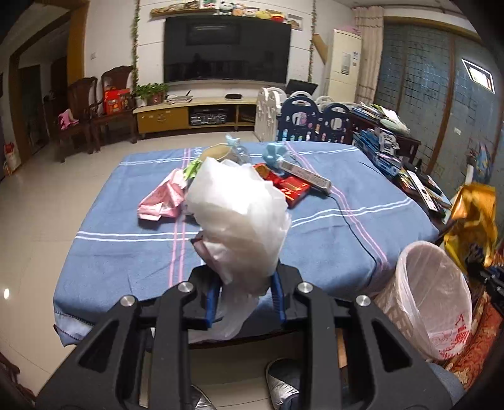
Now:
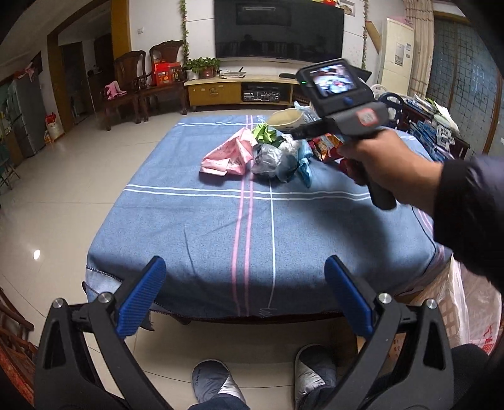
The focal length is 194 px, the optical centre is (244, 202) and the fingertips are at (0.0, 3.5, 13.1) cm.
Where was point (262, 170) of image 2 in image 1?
[192, 212]
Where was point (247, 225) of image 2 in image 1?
[179, 267]
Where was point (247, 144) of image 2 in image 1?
[177, 187]
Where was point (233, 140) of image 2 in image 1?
[164, 185]
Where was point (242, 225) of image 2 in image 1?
[175, 267]
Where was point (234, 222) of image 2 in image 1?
[168, 264]
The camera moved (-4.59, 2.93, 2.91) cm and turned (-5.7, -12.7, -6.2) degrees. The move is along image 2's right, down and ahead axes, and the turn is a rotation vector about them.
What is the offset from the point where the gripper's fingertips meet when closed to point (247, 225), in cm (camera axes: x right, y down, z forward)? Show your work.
In image 1: (179, 267)
Lens distortion: too large to triangulate
Depth ≈ 25.6 cm
Right of the camera = (x - centre x) · depth / focal length = (247 - 244) · 25.6 / 194 = 0.4 cm
Down from the camera = (y - centre y) · depth / focal length = (225 - 202) · 25.6 / 194 = 3.0 cm
From the fingertips = (right, down, depth) - fingertips = (0.4, 3.0, 25.6) - (0.0, 3.5, 13.1) = (0.4, -0.5, 12.5) cm
Between the fingers? no
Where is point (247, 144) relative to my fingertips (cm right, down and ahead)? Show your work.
In image 1: (177, 187)
Lens distortion: too large to triangulate
Depth ≈ 33.1 cm
Right of the camera ≈ 0.6 cm
Down from the camera ≈ -10.3 cm
From the fingertips = (right, down, depth) - fingertips = (0.6, -10.3, 33.1) - (0.0, 3.5, 13.1) = (0.6, -13.8, 20.0) cm
Between the fingers? no
